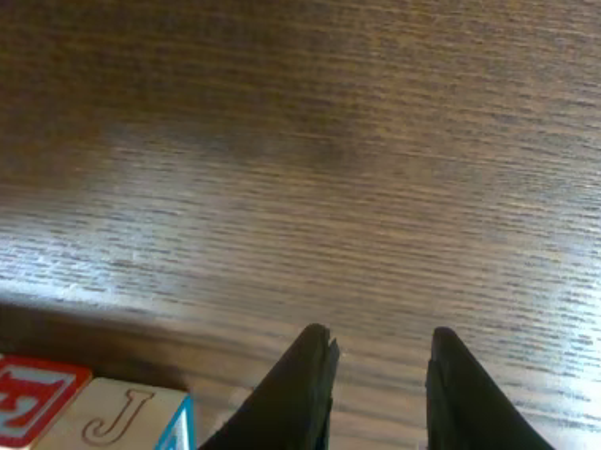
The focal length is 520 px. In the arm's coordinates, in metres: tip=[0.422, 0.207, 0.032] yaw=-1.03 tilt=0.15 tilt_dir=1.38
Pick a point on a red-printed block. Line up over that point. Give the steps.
Red-printed block: pixel (5, 409)
Where the gripper would land: (393, 251)
Offset right in the picture ≈ -0.105 m
Offset up in the picture ≈ -0.047 m
Picture right, in the arm's axes = (cos(yaw), sin(yaw)) = (cos(-1.03), sin(-1.03)) = (0.515, -0.857)
Picture up, in the arm's axes = (-sin(yaw), cos(yaw)) = (0.857, 0.515)
Move = offset right × picture right + offset up × picture up = -0.105 × (0.515, -0.857) + (-0.047) × (0.857, 0.515) = (-0.094, 0.066) m
Target = tip + move = (0.422, 0.207) + (-0.094, 0.066) = (0.328, 0.273) m
Distance to move = √((-0.094)² + 0.066²) = 0.115 m
Lined up already (within 0.02 m)? 0.115 ≥ 0.02, so no
